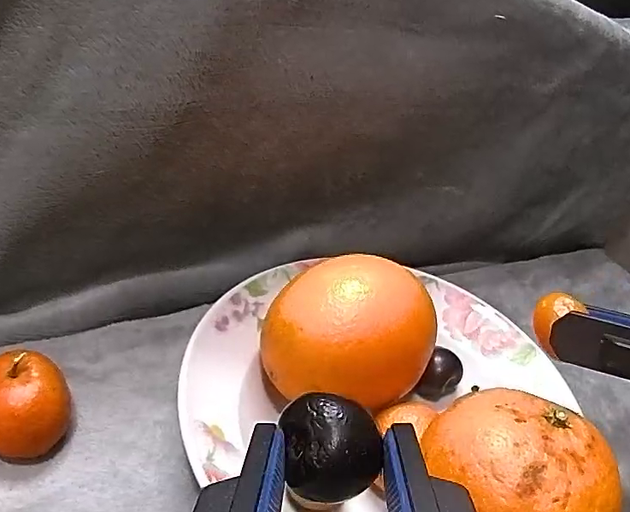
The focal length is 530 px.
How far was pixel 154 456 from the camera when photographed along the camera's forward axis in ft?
0.60

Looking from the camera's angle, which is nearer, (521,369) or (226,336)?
(226,336)

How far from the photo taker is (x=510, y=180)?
0.32 metres

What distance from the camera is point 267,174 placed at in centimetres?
23.8

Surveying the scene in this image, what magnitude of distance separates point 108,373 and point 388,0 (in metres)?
0.20

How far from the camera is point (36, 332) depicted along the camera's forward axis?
0.22m

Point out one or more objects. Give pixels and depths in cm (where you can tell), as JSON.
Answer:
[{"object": "dark round fruit", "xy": [330, 447], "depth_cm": 11.1}, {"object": "floral plate", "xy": [208, 359], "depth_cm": 19.7}, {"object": "small orange tangerine", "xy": [550, 313], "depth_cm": 18.5}, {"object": "blanket-covered backrest", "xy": [87, 77], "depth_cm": 17.0}, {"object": "dark plum", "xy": [438, 373]}]

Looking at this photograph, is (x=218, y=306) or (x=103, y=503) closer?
(x=103, y=503)

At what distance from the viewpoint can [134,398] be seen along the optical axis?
0.20 m

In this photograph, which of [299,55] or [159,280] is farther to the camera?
[159,280]

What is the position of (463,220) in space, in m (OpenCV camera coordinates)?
(0.095, -0.023, 0.328)

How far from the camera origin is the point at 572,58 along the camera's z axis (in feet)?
0.91

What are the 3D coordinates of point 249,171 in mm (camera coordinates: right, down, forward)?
(-29, -38, 230)

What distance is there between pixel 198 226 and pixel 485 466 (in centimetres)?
16.7

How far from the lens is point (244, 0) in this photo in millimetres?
176

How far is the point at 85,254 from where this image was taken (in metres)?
0.22

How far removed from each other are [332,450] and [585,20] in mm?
291

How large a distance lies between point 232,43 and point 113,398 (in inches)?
5.82
